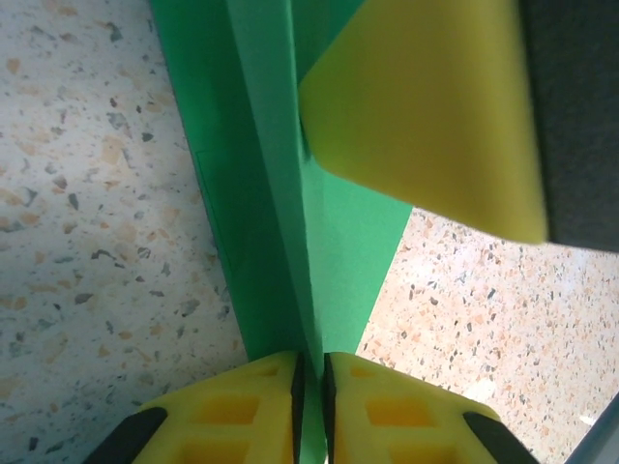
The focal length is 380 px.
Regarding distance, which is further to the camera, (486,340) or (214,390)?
(486,340)

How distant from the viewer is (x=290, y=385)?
0.235 ft

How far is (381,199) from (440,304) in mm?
46

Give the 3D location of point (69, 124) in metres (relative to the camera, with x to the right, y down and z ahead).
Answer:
(-0.046, -0.020, 0.071)

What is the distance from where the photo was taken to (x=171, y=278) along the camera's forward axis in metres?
0.08

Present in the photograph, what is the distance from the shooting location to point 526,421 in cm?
15.9

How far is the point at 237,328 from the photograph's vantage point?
8.9 cm

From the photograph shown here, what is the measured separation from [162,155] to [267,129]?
2.3 cm

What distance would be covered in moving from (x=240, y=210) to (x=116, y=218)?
0.084 feet

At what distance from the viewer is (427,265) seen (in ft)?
0.41

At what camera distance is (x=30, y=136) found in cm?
6.8

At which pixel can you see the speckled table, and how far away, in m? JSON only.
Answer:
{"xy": [87, 213], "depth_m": 0.073}

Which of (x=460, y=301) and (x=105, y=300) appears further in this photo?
(x=460, y=301)

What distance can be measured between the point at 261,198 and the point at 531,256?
0.433 ft

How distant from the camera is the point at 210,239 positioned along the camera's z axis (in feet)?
0.28

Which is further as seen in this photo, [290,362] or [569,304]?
[569,304]

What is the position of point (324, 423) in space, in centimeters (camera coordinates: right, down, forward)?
(0.4, 4.7, 9.2)

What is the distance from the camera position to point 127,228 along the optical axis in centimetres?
7.6
